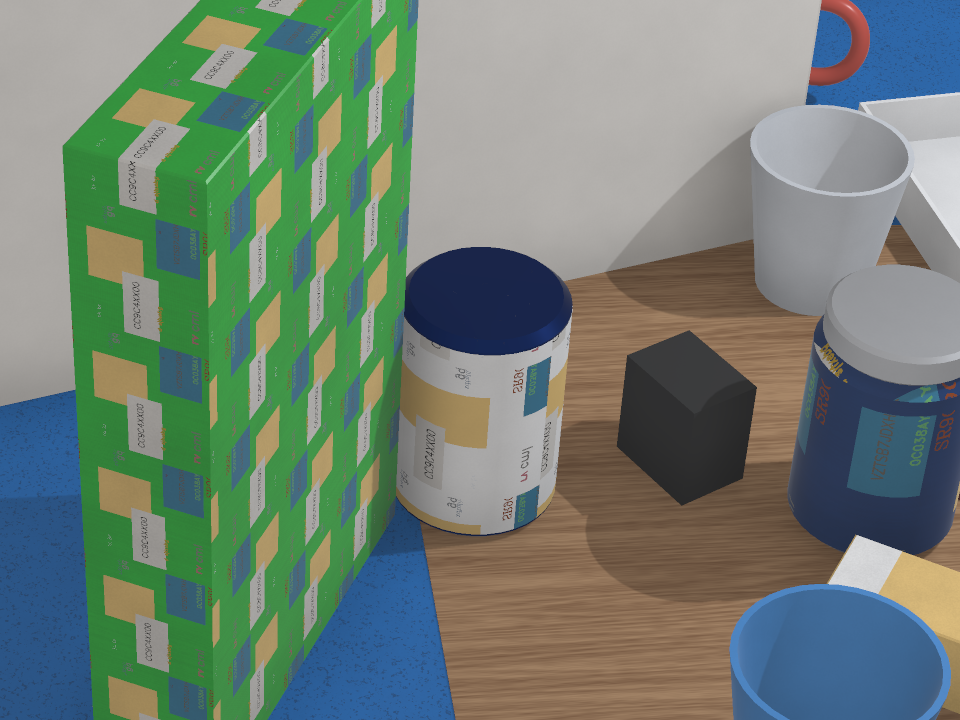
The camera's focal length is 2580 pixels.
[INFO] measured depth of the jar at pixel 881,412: 108.5 cm
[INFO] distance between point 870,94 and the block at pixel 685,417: 37.8 cm
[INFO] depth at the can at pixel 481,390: 108.3 cm
